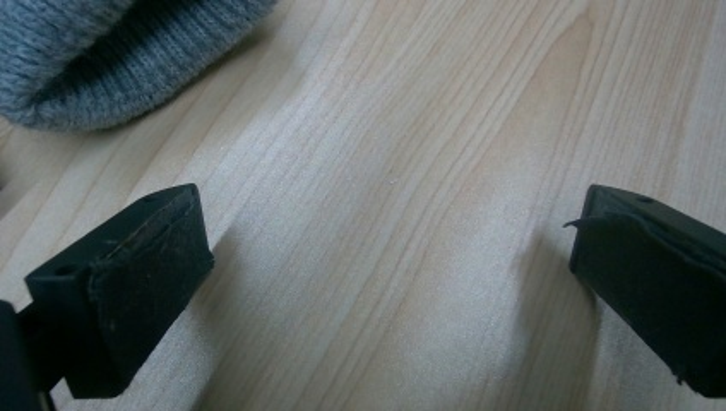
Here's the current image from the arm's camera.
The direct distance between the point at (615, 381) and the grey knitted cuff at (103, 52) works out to 0.152 metres.
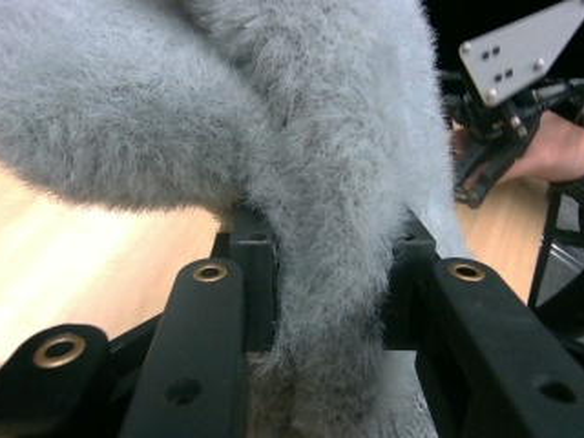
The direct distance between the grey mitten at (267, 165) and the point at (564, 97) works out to 0.295 metres.
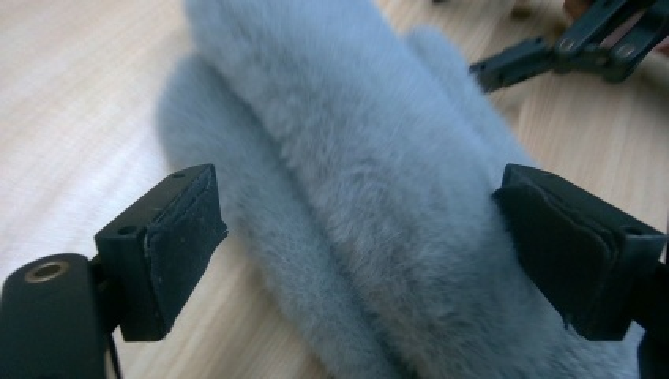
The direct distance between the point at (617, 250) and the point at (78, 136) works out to 0.165 metres.
